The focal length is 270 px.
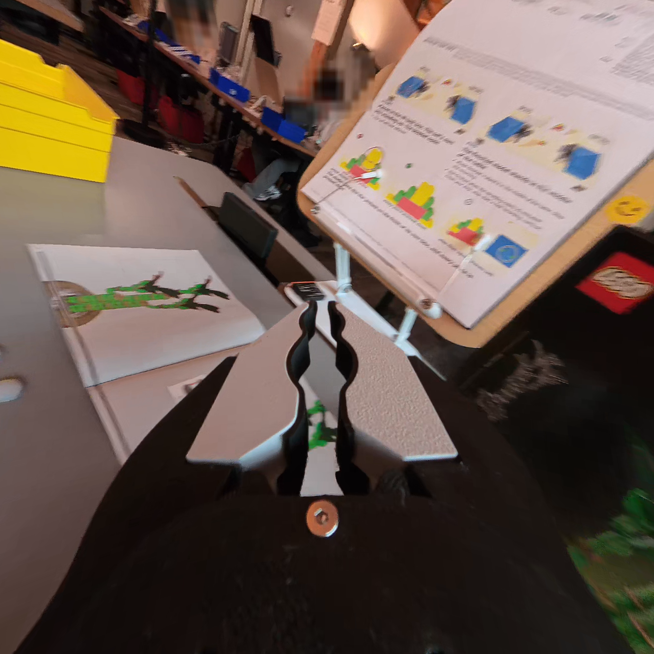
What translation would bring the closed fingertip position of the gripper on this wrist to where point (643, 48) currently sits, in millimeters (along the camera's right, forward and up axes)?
(290, 97, 241)

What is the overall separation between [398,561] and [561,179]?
0.35m

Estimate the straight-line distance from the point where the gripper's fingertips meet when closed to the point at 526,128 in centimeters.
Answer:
30.1

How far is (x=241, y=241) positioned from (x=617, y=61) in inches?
19.68

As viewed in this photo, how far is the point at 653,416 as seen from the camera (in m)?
0.13

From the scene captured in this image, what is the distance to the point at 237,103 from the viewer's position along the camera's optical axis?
2.20 meters

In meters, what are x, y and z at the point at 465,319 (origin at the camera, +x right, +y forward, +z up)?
(0.141, 0.280, 0.008)

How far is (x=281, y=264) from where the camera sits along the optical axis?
517 mm

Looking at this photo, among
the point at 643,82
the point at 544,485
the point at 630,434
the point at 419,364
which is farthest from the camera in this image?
the point at 643,82

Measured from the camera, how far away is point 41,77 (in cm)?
44.5

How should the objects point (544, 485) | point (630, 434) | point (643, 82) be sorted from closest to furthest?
point (630, 434) → point (544, 485) → point (643, 82)

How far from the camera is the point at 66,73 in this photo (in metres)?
0.46

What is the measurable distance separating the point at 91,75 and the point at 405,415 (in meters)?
5.56

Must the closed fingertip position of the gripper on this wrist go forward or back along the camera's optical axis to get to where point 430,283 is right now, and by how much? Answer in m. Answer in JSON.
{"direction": "forward", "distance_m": 0.146}

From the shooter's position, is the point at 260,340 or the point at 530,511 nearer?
the point at 530,511

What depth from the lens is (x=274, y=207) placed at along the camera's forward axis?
9.358ft

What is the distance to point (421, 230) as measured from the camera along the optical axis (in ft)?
1.03

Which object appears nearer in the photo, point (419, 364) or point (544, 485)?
point (419, 364)

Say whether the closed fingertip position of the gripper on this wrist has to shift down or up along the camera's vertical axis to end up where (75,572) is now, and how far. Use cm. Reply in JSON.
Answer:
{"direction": "down", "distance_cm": 5.5}

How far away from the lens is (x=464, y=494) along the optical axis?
5.7cm

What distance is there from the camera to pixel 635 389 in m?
0.13

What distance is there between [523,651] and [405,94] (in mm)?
451

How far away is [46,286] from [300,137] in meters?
2.32

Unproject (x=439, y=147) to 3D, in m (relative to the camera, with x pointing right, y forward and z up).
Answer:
(0.129, 0.313, 0.205)

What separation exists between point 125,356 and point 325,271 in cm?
41.0

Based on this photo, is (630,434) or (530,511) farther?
(630,434)

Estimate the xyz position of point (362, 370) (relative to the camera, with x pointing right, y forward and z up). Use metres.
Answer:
(0.012, 0.089, -0.014)
